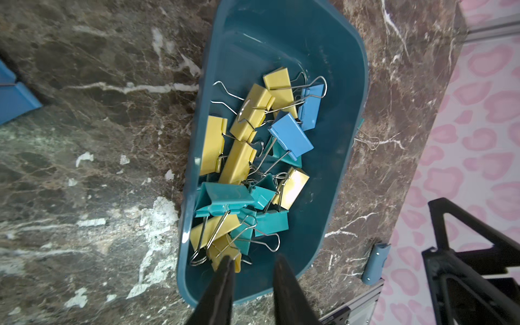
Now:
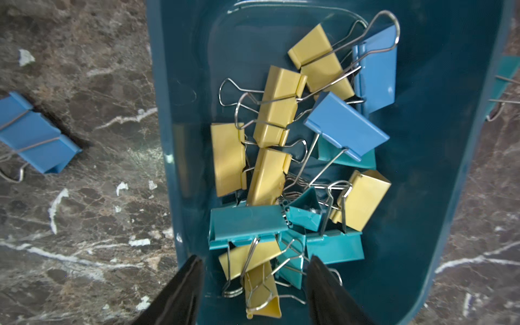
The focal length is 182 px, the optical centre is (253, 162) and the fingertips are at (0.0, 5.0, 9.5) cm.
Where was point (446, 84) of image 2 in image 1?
[338, 123]
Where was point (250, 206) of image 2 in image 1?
[228, 184]
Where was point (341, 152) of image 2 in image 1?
[286, 153]
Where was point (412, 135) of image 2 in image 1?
[320, 149]
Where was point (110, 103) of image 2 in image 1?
[95, 66]
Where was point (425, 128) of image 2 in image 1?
[327, 145]
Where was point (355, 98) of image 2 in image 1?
[298, 120]
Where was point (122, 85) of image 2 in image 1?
[115, 53]
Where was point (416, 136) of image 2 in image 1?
[323, 149]
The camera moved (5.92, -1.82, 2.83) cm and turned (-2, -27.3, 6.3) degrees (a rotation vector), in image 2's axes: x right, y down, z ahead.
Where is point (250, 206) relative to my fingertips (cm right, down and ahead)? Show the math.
In image 1: (228, 184)
Lens distortion: small
Without the rotation = (228, 184) rotated by (2, 27.3, -6.3) degrees = (320, 176)
Shift in x = 320 - 250 = 70 px
Pixels from centre = 320 - 253 = 67 px
Depth = (focal length * move right - pixels from centre * move ahead) / shift = (182 * 5.92 - 67 * 2.83) / 70 = (1077.44 - 189.61) / 70 = 887.83 / 70 = 12.7 cm
Right of the camera ≈ -0.2 cm
Down from the camera ≈ 2.9 cm
Offset = (right, down, depth) - fingertips = (-0.2, 2.9, 12.7) - (0.0, 5.0, 9.5) = (-0.2, -2.1, 3.2) cm
Would the fingertips close on that exact spot? no
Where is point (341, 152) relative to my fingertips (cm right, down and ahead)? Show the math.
In image 1: (286, 153)
Lens distortion: small
Without the rotation = (286, 153) rotated by (2, 27.3, -6.3) degrees = (391, 133)
Shift in x = 391 - 341 = 50 px
Pixels from centre = 391 - 253 = 138 px
Depth = (focal length * move right - pixels from centre * move ahead) / shift = (182 * 5.92 - 138 * 2.83) / 50 = (1077.44 - 390.54) / 50 = 686.9 / 50 = 13.7 cm
Right of the camera = (x - centre x) * depth / focal length = (341 - 253) * 13.7 / 182 = 6.6 cm
Down from the camera = (y - centre y) * depth / focal length = (152 - 162) * 13.7 / 182 = -0.8 cm
Offset = (right, down, depth) - fingertips = (6.6, -0.8, 13.7) - (0.0, 5.0, 9.5) = (6.6, -5.8, 4.2) cm
Would the fingertips close on that exact spot? no
